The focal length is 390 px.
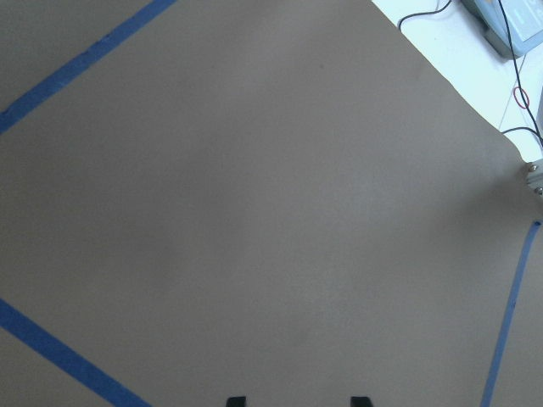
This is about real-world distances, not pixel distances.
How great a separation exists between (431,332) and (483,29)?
1.960 ft

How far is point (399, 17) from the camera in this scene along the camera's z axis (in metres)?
0.59

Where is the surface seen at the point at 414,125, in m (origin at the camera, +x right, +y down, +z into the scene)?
(0.136, -0.077, 0.376)

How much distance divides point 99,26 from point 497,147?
0.40 meters

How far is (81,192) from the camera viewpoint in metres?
0.23

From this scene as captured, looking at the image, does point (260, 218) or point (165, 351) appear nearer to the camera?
point (165, 351)

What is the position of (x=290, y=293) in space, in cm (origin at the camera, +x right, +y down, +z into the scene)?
(1.3, 6.1, 27.1)

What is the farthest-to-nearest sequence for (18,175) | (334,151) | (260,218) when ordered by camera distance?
(334,151) → (260,218) → (18,175)

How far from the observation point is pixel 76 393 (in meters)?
0.20

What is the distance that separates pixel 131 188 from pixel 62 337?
90mm

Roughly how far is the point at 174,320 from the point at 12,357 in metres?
0.08

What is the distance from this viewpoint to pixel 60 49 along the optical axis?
0.25 m

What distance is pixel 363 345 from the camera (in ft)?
0.94

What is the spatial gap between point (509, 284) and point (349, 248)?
186 millimetres

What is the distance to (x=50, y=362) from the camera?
0.20 meters

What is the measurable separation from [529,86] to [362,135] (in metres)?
0.55

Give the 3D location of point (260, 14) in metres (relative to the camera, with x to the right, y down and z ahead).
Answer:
(-0.009, -0.158, 0.327)

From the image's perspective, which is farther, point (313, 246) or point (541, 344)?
point (541, 344)

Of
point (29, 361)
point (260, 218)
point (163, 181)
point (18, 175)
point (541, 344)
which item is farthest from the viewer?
point (541, 344)

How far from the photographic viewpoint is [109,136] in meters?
0.24

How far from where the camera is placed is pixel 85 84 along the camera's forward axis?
0.25 m

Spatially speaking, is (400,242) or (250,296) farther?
(400,242)

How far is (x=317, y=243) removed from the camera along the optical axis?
292 mm
